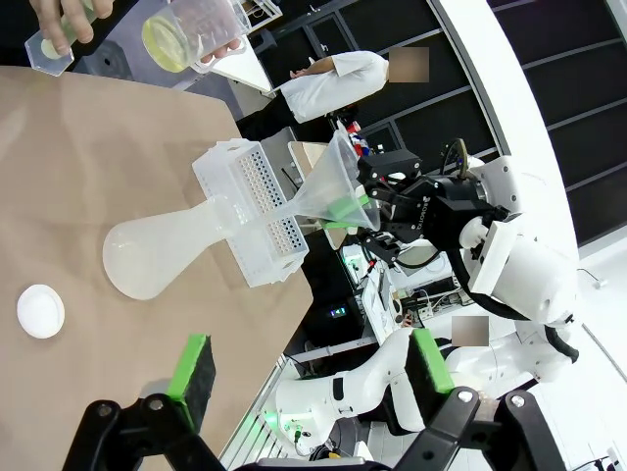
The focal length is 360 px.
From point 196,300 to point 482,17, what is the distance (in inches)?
191.35

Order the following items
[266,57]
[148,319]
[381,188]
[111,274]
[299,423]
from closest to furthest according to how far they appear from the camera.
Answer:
1. [381,188]
2. [111,274]
3. [148,319]
4. [299,423]
5. [266,57]

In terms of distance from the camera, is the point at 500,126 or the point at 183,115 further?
the point at 500,126

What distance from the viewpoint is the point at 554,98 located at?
3568 millimetres

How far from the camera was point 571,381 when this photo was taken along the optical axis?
230.9 centimetres

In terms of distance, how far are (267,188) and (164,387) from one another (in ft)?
1.770

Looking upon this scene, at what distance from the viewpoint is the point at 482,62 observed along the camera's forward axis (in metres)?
3.742

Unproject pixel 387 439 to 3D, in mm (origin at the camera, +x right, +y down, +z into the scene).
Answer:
(640, 1683, 2664)

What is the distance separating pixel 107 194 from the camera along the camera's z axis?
1.376ft

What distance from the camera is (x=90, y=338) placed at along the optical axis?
32.5 cm

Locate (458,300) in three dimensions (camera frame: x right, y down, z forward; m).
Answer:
(1.986, 0.804, 4.526)

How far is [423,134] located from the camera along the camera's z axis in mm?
4459

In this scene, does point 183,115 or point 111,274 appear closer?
point 111,274

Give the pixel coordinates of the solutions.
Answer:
(165, 41)

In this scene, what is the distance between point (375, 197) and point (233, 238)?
389mm

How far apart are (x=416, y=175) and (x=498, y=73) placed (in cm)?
456.3

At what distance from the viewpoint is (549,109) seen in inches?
143.30

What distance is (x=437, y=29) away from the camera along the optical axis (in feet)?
13.376
